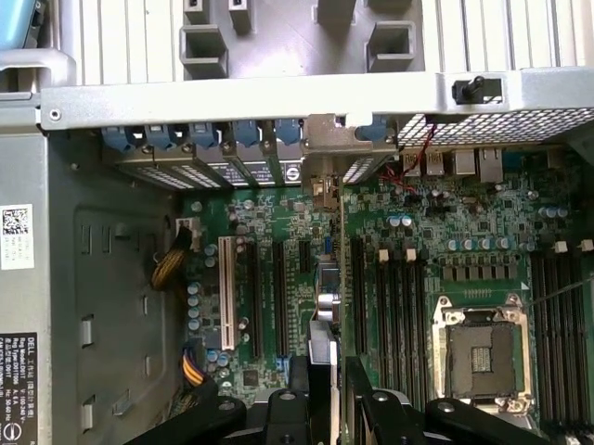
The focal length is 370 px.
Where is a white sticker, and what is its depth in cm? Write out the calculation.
Position in the image: (17, 237)
Endpoints: (17, 205), (17, 269)
Size in pixels = 269 - 205 = 64 px
Actual size: about 2.6 cm
Distance from the camera = focal length * actual size / size in pixels = 370 * 2.6 / 64 = 15.0 cm
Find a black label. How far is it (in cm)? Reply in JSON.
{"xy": [17, 386], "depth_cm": 14.2}
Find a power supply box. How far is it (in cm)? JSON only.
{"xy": [111, 306], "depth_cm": 19.3}
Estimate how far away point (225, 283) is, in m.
0.28
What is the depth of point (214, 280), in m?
0.29
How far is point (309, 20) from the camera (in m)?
0.32
